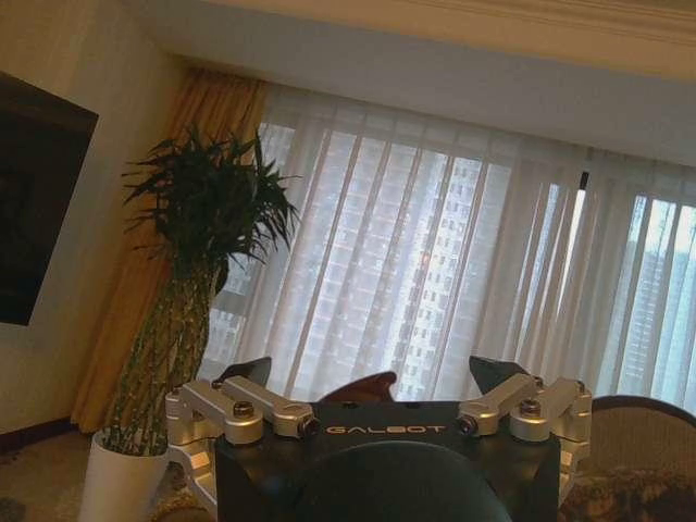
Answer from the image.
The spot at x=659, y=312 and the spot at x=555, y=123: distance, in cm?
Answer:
That's roughly 120.4 centimeters.
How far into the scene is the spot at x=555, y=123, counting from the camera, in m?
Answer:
The depth is 2.102 meters.
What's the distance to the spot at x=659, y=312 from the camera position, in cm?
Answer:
Looks like 233.3 centimeters.
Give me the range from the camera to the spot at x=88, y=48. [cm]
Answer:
That's 196.1 centimeters.
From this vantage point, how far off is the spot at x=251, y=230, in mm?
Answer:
About 1964 millimeters from the camera.
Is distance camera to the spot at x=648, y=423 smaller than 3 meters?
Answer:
Yep
